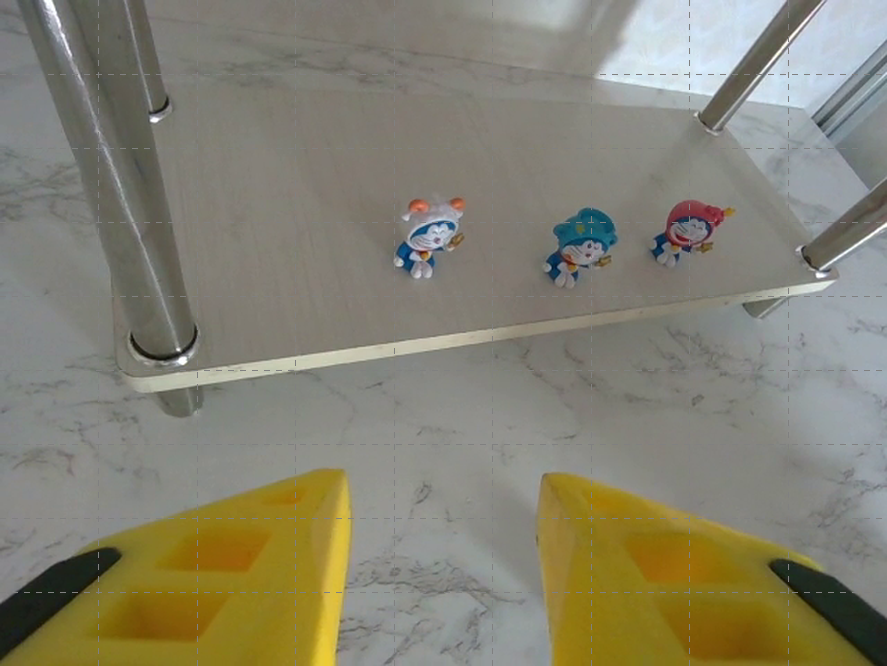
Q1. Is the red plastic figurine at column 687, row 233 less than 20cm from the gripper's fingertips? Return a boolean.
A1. false

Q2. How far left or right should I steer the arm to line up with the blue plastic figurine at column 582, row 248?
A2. right by 7.4cm

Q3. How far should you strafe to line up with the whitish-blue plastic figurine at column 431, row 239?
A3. left by 1.0cm

